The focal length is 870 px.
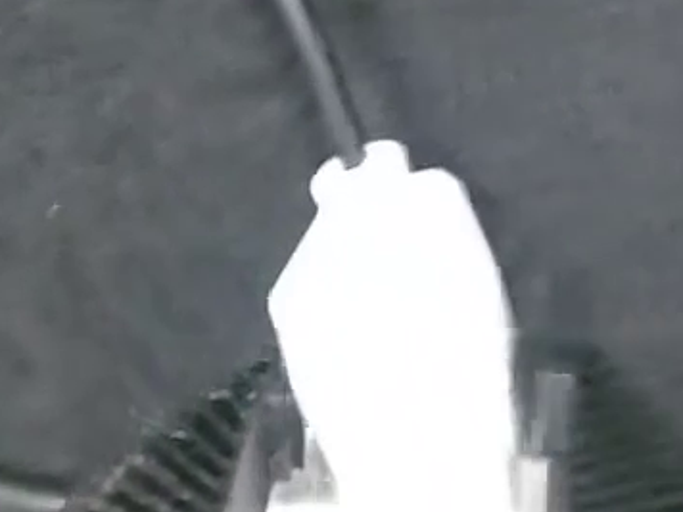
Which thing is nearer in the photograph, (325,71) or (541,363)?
(325,71)

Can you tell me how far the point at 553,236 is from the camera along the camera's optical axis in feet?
0.40

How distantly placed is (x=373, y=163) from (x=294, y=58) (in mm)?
17

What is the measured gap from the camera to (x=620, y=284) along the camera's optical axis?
0.13 metres

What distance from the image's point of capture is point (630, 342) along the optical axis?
0.428 ft

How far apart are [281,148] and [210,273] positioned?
0.073 feet

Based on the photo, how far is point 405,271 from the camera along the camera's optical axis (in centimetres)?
11.3

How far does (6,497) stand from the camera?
0.15 metres

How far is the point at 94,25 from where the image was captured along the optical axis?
11.1cm

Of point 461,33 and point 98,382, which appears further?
point 98,382

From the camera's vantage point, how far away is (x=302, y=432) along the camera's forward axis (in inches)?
4.89

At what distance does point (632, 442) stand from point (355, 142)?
0.05 m

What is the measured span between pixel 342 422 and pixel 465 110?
0.04 m

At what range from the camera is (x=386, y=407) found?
0.12 m

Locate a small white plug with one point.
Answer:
(407, 363)

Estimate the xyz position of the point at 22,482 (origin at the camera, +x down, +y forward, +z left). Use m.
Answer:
(0.037, 0.146, 0.053)

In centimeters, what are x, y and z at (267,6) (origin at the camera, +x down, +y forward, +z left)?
(-3.1, 10.9, 0.9)
